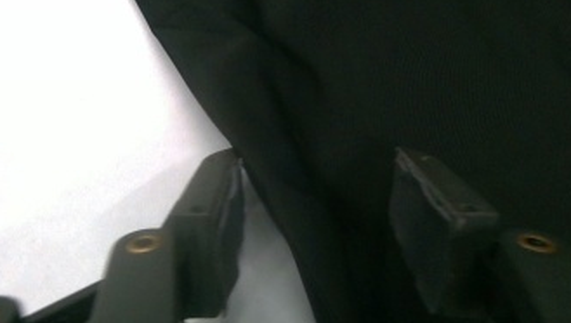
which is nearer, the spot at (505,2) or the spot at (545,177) the spot at (545,177)
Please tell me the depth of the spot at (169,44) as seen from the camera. roughly 114 mm
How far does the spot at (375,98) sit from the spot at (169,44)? roughly 65 mm
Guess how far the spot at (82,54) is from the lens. roughly 128 mm
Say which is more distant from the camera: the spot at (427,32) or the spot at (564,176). the spot at (427,32)
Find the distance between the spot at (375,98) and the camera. roughly 115 mm
